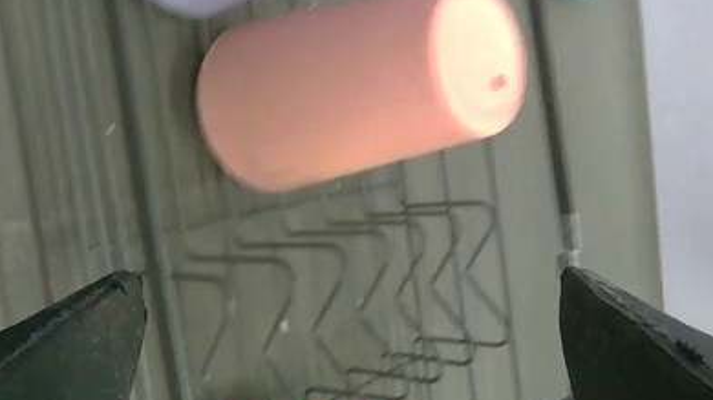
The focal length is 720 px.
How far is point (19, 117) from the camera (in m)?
0.294
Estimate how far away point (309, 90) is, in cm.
30.5
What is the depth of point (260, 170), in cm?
34.9
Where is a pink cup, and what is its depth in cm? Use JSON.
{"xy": [331, 92], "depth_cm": 29.8}
